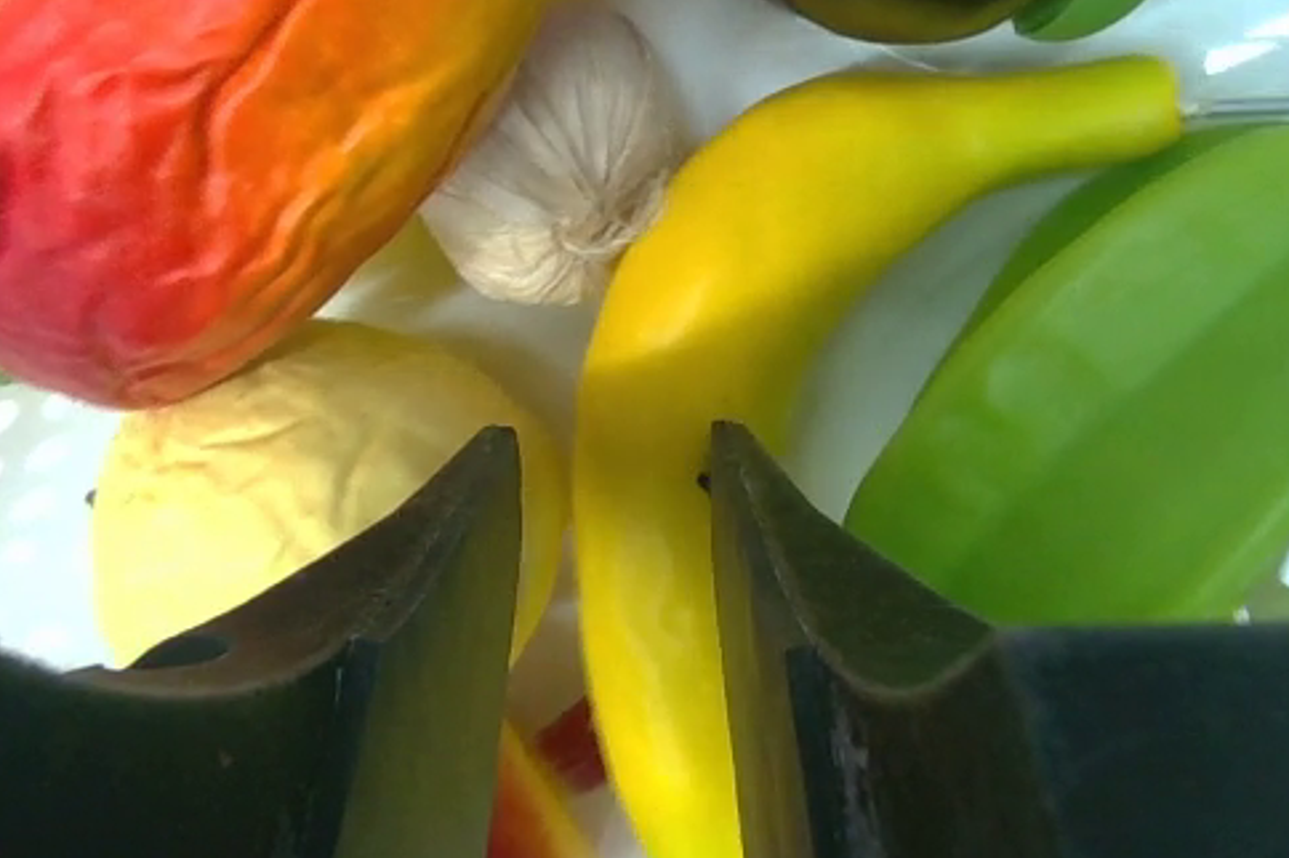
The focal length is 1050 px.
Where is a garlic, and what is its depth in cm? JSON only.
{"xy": [549, 198], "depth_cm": 14.1}
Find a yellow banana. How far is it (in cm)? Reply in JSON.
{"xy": [826, 179], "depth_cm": 14.0}
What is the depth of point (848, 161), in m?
0.140
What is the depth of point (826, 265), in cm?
14.3
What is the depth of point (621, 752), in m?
0.149
